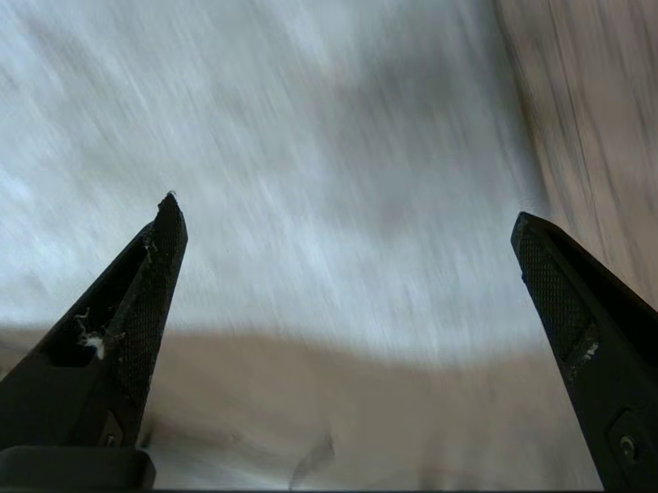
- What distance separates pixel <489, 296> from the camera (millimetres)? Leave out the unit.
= 262
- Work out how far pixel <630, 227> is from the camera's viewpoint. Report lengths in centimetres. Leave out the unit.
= 21.9
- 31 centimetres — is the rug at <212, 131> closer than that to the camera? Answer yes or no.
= yes
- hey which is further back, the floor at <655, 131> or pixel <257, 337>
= pixel <257, 337>
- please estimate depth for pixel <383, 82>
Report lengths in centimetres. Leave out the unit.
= 16.7
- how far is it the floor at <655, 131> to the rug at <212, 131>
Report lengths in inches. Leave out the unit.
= 7.0
